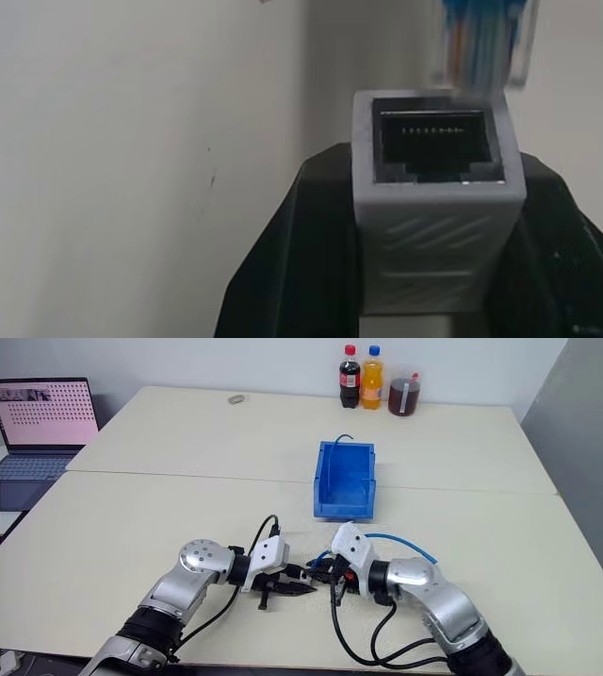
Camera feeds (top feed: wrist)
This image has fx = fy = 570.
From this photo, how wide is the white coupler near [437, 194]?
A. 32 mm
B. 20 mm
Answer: B.
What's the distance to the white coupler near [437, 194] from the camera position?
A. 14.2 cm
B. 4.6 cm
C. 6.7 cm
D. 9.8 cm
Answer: C.
